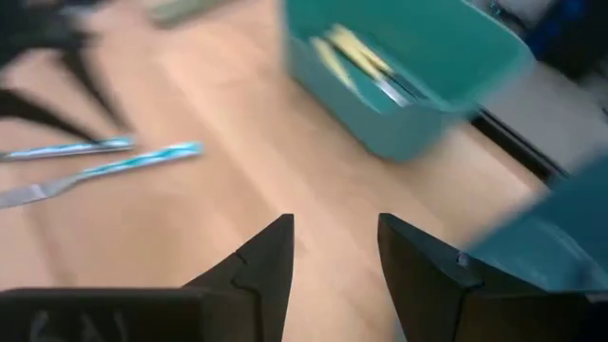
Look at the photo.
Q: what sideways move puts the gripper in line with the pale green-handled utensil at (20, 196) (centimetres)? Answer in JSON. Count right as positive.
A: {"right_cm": -29.1}
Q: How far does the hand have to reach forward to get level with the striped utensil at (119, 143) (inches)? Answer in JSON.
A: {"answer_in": 9.3}
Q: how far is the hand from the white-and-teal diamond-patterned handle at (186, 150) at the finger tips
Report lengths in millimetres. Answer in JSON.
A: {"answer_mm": 286}
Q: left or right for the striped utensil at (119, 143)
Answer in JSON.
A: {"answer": "left"}
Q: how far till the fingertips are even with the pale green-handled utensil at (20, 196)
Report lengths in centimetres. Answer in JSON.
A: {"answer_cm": 17.4}
